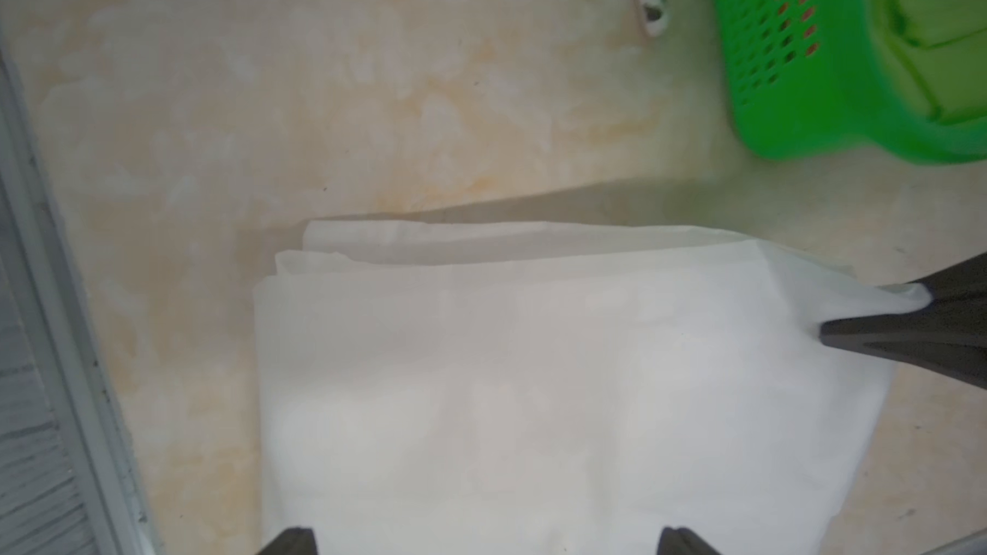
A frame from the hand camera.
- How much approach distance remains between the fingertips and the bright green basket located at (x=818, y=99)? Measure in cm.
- 14.4 centimetres from the fingertips.
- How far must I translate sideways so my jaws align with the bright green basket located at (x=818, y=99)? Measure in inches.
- About 6.5 inches to the right, I think.
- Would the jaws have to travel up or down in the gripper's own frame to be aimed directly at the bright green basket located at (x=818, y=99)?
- Move the gripper up.
